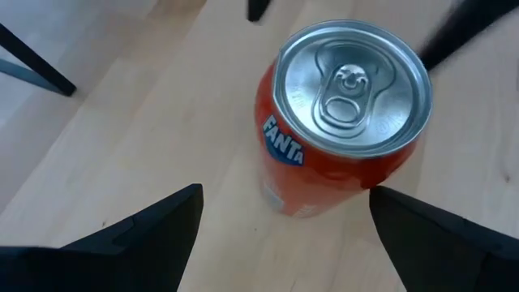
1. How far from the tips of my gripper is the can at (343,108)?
About 4.4 cm straight-line.
